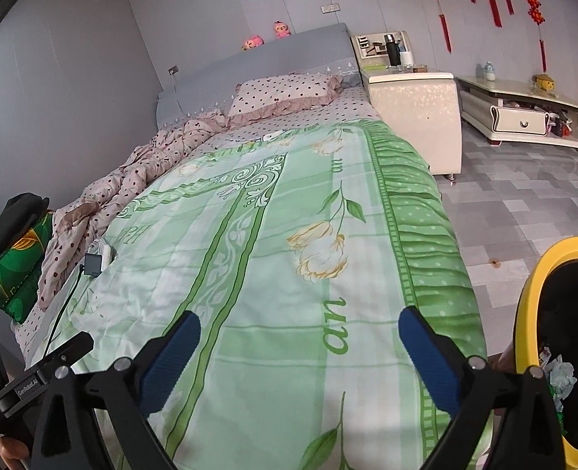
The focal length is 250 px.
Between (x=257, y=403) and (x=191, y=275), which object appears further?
(x=191, y=275)

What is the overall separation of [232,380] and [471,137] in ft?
7.256

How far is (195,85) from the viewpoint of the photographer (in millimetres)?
1951

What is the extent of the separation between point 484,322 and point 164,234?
96.9cm

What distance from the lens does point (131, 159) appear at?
1621 millimetres

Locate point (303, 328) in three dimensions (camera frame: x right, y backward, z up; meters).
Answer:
(0.015, -0.238, -0.094)

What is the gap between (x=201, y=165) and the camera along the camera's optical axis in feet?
2.890

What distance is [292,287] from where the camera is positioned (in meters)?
0.294

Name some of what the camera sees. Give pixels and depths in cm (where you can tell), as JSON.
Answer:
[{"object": "white nightstand", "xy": [414, 108], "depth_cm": 97.9}, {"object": "yellow-rimmed black trash bin", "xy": [541, 290]}]

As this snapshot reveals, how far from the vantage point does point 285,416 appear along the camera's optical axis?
17.0 centimetres

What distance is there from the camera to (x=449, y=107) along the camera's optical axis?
35.83 inches

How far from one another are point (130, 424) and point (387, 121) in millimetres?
1295

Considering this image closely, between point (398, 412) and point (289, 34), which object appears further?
point (289, 34)

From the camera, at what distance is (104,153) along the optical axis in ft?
5.264

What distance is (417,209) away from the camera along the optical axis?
1.074 ft

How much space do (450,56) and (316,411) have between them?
2.609 meters

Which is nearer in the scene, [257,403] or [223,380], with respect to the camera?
[257,403]

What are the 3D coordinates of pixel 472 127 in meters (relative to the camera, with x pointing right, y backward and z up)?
(1.634, -1.629, 0.986)
